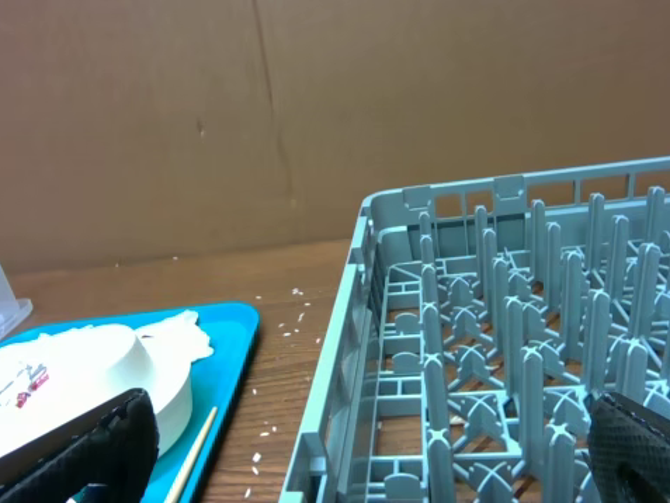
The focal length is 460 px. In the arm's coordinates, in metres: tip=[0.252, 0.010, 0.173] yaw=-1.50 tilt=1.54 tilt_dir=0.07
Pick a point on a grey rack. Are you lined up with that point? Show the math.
Grey rack: at (566, 269)
Going straight down, the gripper lands: below the image
Error right in the image ≈ 0.132 m
Error up in the image ≈ 0.230 m
Image right, in the arm's axes = (cos(yaw), sin(yaw)) = (cos(-1.50), sin(-1.50)) = (0.071, -0.997)
Image up, in the arm's axes = (-sin(yaw), cos(yaw)) = (0.997, 0.071)
Move = error right × image right + error up × image up = 0.132 × (0.071, -0.997) + 0.230 × (0.997, 0.071) = (0.239, -0.115) m
Target = tip + move = (0.252, 0.010) + (0.239, -0.115) = (0.491, -0.105) m
Distance to move = √(0.239² + (-0.115)²) = 0.265 m
Lined up (within 0.02 m)? 0.265 ≥ 0.02, so no
